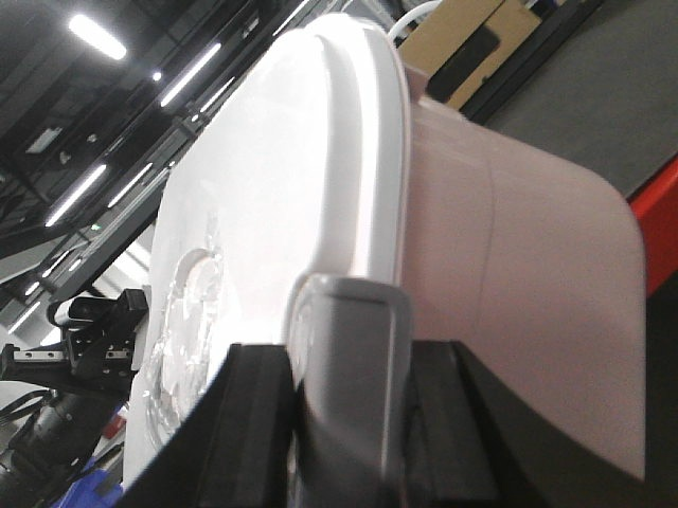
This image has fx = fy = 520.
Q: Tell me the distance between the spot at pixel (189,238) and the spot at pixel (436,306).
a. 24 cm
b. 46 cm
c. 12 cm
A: c
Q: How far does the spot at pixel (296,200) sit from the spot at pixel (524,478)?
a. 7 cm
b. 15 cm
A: a
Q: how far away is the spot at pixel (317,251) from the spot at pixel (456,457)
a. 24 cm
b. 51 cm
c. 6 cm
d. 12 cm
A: c
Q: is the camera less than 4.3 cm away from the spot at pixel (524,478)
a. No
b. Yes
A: a
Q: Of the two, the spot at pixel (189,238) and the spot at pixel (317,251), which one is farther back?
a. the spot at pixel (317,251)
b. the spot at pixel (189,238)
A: b
